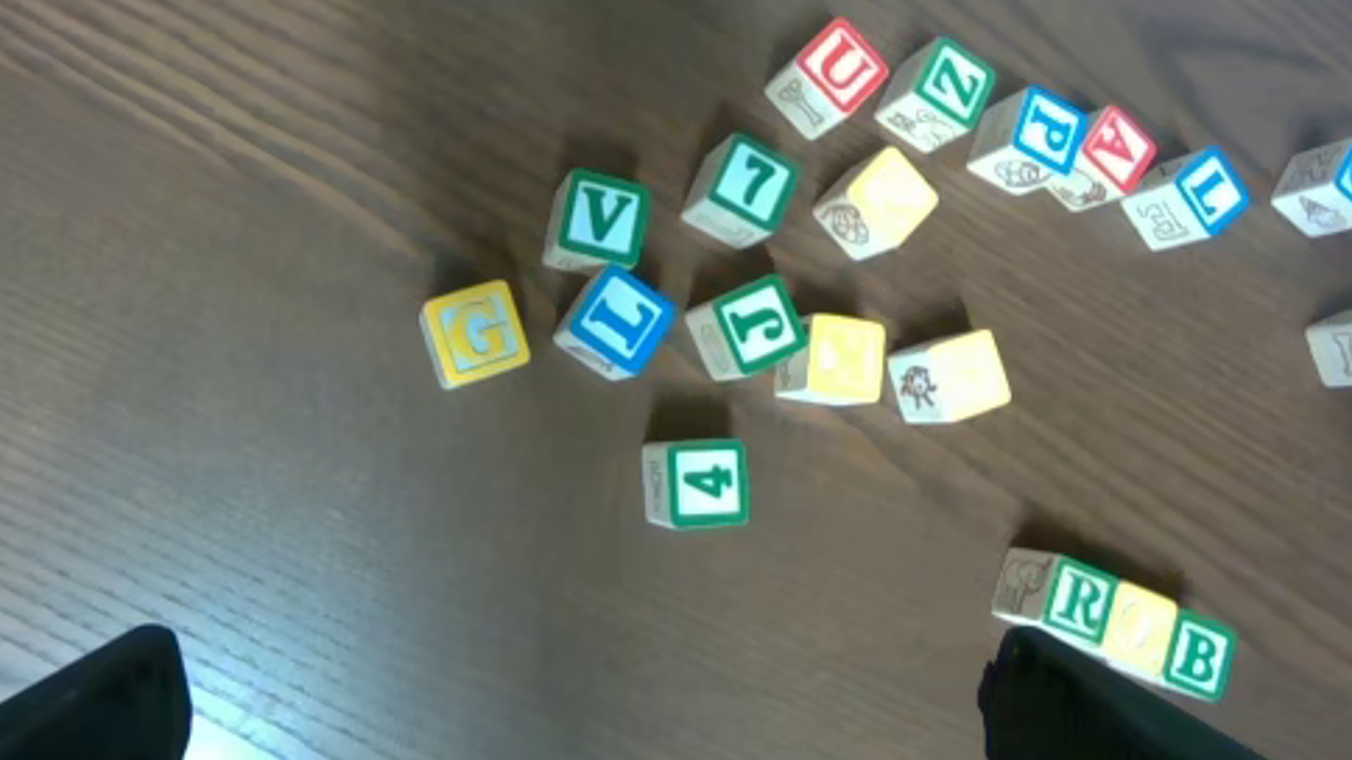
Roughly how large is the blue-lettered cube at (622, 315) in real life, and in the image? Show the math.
Actual span ≈ 3.5 cm
Edges: (589, 364), (644, 283)
Span in pixels = sqrt((644 - 589)^2 + (364 - 283)^2) = 98 px
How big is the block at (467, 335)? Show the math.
Actual span ≈ 3.2 cm
Edges: (428, 349), (518, 319)
Span in pixels = sqrt((518 - 428)^2 + (349 - 319)^2) = 95 px
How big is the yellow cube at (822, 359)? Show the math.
Actual span ≈ 3.4 cm
Edges: (790, 357), (879, 363)
Span in pixels = sqrt((879 - 790)^2 + (363 - 357)^2) = 89 px
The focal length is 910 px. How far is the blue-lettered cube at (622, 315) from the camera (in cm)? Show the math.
Depth = focal length * actual span / span in pixels = 910 * 3.5 / 98 = 32.5 cm
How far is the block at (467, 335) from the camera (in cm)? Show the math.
Depth = focal length * actual span / span in pixels = 910 * 3.2 / 95 = 30.7 cm
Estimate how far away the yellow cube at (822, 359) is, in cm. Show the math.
Depth = focal length * actual span / span in pixels = 910 * 3.4 / 89 = 34.8 cm
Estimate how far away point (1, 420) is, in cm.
30.4
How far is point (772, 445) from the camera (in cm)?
36.5
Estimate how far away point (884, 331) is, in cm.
38.0
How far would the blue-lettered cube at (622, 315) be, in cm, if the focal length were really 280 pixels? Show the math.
Depth = focal length * actual span / span in pixels = 280 * 3.5 / 98 = 10.0 cm
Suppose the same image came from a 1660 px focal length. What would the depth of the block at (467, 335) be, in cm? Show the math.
Depth = focal length * actual span / span in pixels = 1660 * 3.2 / 95 = 55.9 cm
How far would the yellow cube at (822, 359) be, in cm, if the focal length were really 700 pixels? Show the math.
Depth = focal length * actual span / span in pixels = 700 * 3.4 / 89 = 26.7 cm
